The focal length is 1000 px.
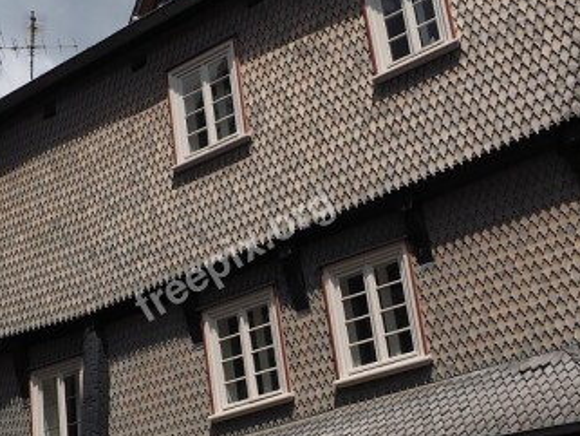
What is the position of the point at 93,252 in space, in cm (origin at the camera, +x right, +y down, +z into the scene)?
(-263, 47, 1339)

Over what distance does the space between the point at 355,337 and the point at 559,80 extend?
3369 millimetres

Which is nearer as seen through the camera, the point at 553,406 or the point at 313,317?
the point at 553,406

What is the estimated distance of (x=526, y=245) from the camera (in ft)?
32.2

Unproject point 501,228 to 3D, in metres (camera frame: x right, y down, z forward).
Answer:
(2.11, 0.12, 10.03)

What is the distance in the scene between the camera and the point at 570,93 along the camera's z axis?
983cm

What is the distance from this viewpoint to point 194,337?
39.6 feet

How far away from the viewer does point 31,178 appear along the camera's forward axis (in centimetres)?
1467

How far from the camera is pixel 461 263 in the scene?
33.4 feet

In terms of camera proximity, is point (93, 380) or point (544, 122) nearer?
point (544, 122)

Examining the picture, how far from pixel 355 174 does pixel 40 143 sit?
5.76 meters

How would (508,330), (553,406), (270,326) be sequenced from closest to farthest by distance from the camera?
(553,406), (508,330), (270,326)

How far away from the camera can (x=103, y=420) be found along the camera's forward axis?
1259 cm

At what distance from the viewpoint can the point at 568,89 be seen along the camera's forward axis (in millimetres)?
9868

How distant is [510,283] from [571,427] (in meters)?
2.24

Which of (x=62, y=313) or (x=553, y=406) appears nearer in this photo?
(x=553, y=406)

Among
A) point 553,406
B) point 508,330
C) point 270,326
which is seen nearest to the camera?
point 553,406

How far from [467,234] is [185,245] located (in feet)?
12.4

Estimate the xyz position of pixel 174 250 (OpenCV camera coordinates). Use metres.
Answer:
(-1.44, 0.41, 12.47)

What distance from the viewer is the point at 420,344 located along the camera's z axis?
1019 centimetres

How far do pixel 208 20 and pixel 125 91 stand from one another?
63.1 inches

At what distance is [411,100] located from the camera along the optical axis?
36.1 ft

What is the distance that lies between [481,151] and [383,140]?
1247 millimetres
